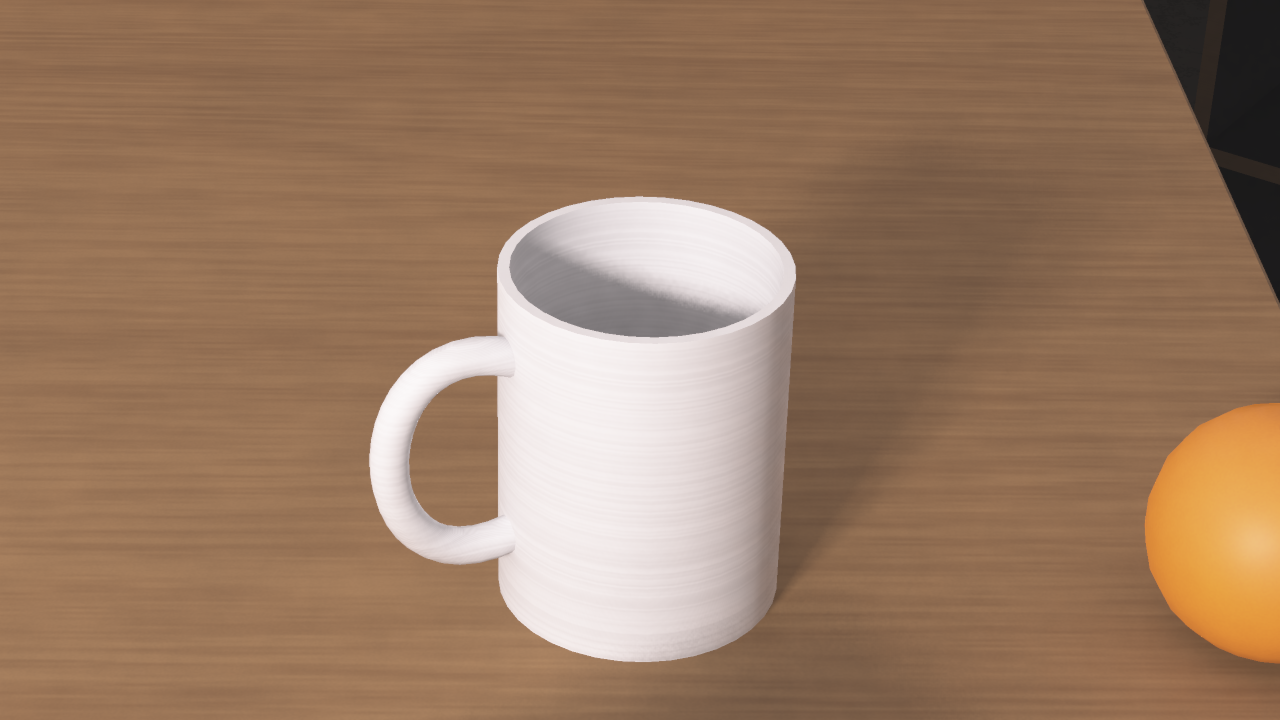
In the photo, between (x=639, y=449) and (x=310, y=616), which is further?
(x=310, y=616)

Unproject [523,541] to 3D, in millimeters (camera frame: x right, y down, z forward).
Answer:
(-30, 47, 695)

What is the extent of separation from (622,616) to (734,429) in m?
0.06

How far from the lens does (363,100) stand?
3.199ft

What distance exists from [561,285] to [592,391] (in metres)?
0.06

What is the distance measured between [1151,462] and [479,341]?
8.82 inches

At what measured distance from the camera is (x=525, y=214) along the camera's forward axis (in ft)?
2.96

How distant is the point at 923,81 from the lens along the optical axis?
100.0 cm

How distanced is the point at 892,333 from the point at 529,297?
177 mm

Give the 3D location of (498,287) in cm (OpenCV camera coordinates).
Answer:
(-3.6, -1.8, 67.6)

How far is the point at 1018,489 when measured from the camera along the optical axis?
2.524 ft

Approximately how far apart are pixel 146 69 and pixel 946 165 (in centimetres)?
29.7

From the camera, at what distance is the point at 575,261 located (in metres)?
0.71

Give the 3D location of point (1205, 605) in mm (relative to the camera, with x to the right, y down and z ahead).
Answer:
(143, 62, 680)

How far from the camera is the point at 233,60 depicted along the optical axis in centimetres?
100.1

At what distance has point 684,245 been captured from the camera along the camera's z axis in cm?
71.3

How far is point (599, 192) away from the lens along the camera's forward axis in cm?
91.8

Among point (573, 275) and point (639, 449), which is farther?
point (573, 275)

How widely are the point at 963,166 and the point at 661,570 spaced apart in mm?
306

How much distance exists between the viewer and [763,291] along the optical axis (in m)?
0.70
